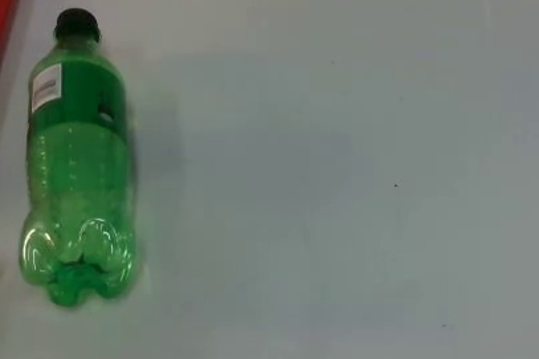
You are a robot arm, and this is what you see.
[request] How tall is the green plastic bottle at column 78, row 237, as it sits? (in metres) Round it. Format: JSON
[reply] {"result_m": 0.06}
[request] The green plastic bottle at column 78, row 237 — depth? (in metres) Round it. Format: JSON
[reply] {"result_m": 0.44}
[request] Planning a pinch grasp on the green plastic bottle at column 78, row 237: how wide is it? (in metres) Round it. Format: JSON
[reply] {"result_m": 0.06}
